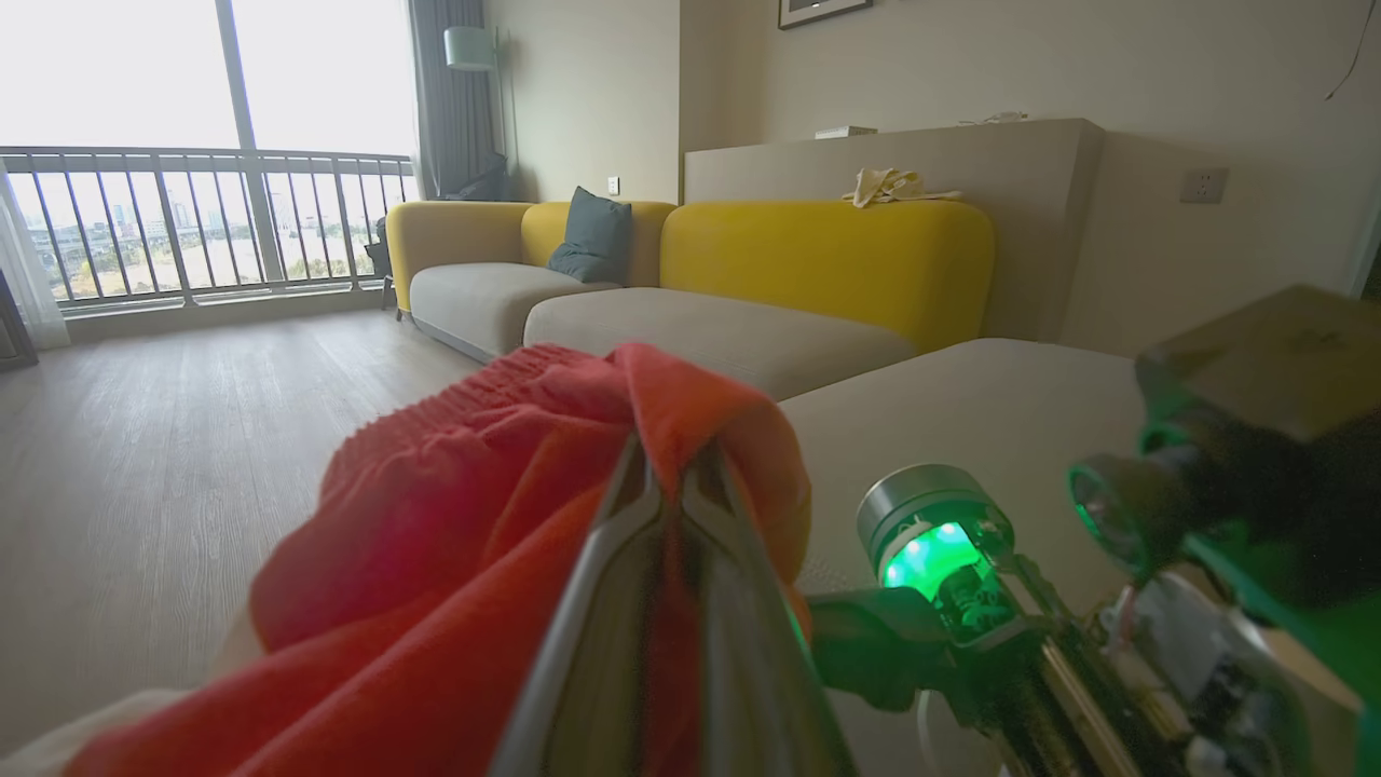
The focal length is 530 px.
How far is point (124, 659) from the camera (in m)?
0.744
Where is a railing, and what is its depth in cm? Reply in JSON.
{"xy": [194, 225], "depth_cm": 262.8}
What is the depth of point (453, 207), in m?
2.620
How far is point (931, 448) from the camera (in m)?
0.616
